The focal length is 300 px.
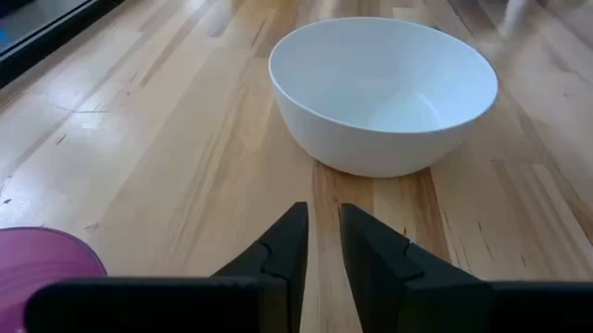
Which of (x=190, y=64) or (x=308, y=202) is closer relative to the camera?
(x=308, y=202)

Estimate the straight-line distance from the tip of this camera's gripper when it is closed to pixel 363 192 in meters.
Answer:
0.102

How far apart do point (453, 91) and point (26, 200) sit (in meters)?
0.318

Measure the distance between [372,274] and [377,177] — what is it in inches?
5.57

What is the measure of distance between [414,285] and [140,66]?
1.163 feet

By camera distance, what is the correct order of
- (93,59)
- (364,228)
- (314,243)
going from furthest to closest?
(93,59) → (314,243) → (364,228)

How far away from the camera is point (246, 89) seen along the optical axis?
29.0 centimetres

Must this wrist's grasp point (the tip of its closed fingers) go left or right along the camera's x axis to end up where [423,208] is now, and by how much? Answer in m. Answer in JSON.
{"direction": "right", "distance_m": 0.072}

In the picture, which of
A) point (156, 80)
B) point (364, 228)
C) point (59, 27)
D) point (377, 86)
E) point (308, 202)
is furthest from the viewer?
point (59, 27)

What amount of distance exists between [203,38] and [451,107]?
294 mm

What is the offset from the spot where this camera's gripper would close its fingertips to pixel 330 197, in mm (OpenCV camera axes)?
(11, -1, 94)

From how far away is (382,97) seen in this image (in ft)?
0.880

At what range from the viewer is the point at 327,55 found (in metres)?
0.268

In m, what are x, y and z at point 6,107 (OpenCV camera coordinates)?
(-0.267, -0.057, 0.271)

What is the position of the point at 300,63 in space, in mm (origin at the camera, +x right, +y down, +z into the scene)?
(1, -91, 254)

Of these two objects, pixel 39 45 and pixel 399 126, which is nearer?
pixel 399 126

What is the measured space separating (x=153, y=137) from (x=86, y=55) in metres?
0.186

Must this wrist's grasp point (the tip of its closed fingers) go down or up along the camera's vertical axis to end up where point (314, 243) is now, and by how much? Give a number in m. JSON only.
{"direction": "down", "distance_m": 0.025}

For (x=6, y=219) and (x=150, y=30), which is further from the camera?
(x=150, y=30)

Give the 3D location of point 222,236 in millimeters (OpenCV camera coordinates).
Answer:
(-47, 41, 183)

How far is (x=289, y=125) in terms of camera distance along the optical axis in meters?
0.211

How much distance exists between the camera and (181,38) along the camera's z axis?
36.6 cm

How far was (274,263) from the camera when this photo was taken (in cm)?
6.4

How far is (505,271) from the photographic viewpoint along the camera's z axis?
168 millimetres

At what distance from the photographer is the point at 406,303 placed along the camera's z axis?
0.185ft

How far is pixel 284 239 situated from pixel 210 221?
0.127 meters

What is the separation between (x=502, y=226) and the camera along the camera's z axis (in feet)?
0.618
